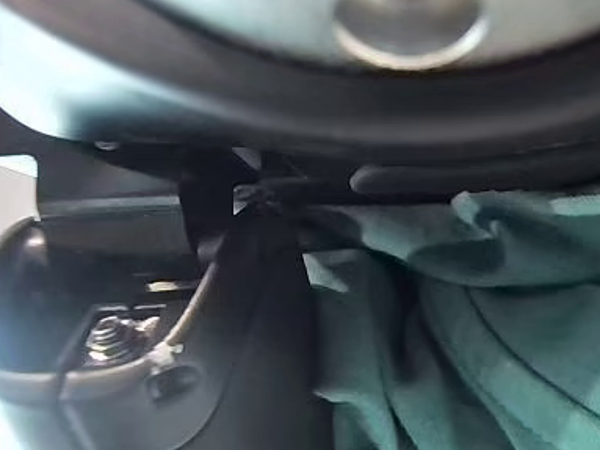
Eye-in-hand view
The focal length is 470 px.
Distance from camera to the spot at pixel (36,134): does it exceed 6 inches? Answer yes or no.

No.

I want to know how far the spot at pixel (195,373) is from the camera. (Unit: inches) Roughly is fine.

2 inches.

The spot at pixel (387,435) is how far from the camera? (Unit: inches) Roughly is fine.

3 inches.

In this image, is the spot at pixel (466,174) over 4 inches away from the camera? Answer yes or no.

No.

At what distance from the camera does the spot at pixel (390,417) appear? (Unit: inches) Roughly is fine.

3 inches.

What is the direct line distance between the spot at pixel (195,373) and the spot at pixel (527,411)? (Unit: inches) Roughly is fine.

2 inches.

